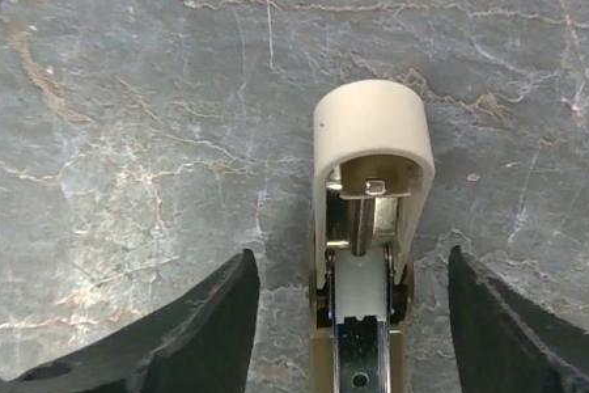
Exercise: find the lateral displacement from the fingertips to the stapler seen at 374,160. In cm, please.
I'd say 0.5 cm to the right.
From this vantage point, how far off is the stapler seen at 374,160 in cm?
Somewhere near 10.1 cm.
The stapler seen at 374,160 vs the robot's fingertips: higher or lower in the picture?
The stapler seen at 374,160 is higher in the picture.
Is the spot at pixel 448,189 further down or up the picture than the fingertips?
In the picture, the spot at pixel 448,189 appears further up.
